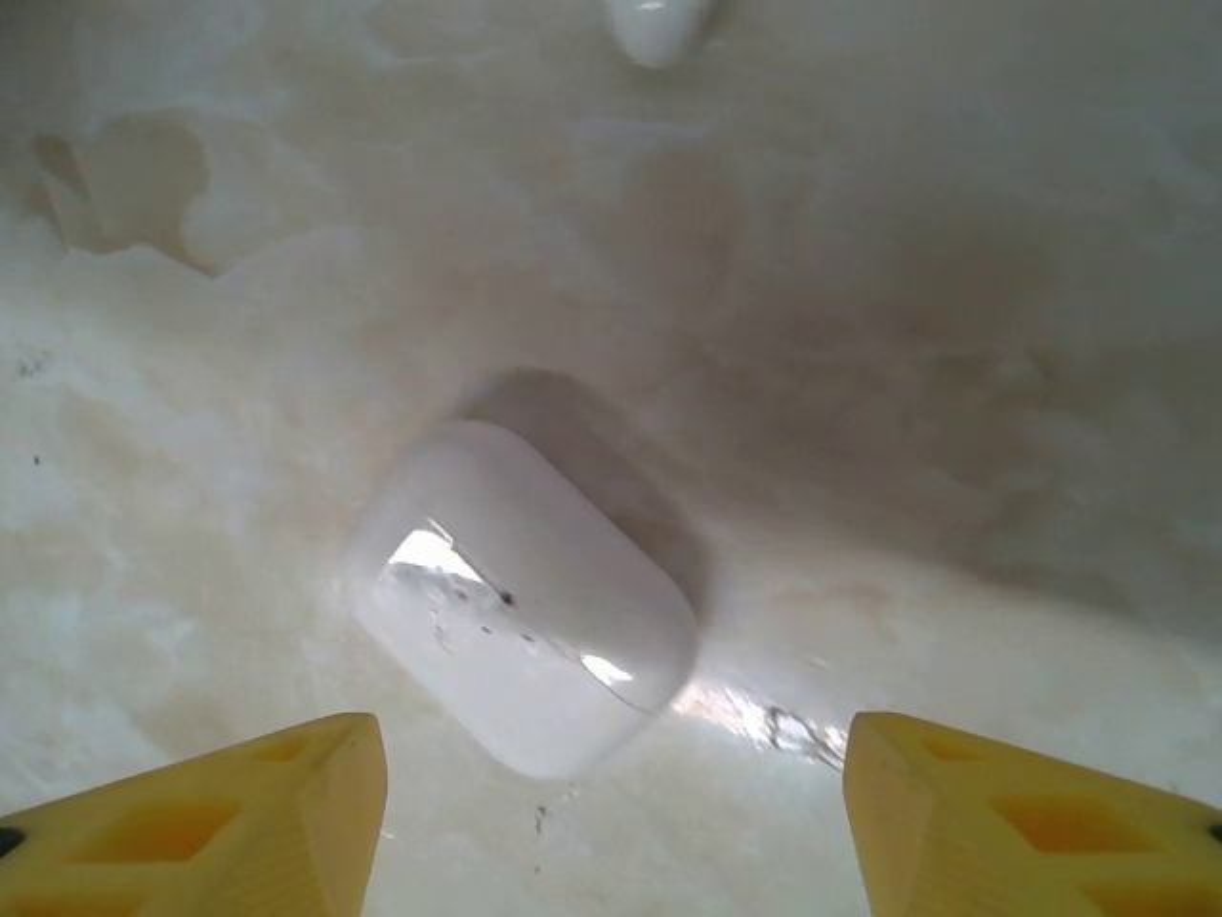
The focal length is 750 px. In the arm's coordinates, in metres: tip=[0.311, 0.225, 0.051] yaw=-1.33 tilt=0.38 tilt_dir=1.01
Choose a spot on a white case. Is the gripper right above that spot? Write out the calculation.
White case: pixel (524, 602)
Where the gripper would land: (655, 671)
Error right in the picture ≈ -0.020 m
Error up in the picture ≈ 0.010 m
Picture right, in the arm's axes = (cos(yaw), sin(yaw)) = (cos(-1.33), sin(-1.33)) = (0.238, -0.971)
Picture up, in the arm's axes = (-sin(yaw), cos(yaw)) = (0.971, 0.238)
Move = error right * picture right + error up * picture up = -0.020 * (0.238, -0.971) + 0.010 * (0.971, 0.238) = (0.005, 0.022) m
Target = tip + move = (0.311, 0.225) + (0.005, 0.022) = (0.316, 0.247) m
Length of the move = sqrt(0.005^2 + 0.022^2) = 0.023 m
Lined up (within 0.02 m)? 0.023 >= 0.02, so no
